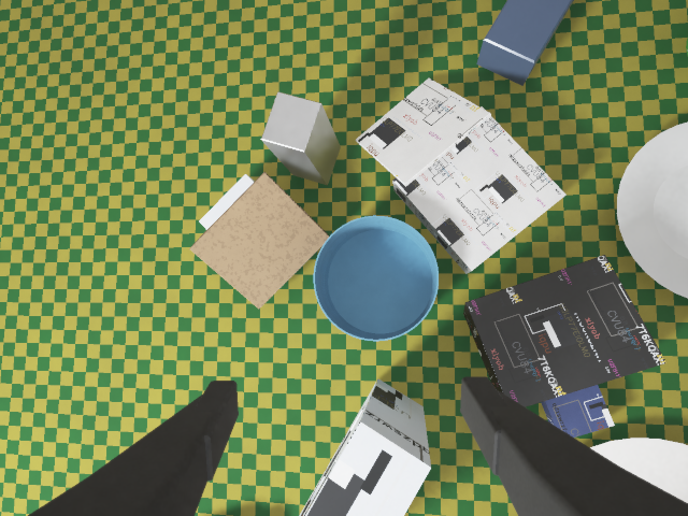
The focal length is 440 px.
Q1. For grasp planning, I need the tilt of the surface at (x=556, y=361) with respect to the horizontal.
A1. approx. 14 deg

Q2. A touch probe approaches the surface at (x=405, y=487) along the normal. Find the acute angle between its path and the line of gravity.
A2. approx. 0 deg

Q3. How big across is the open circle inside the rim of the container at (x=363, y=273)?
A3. approx. 0.104 meters

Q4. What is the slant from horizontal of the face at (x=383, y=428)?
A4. approx. 90 deg

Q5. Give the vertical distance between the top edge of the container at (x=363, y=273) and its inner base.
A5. approx. 0.056 meters

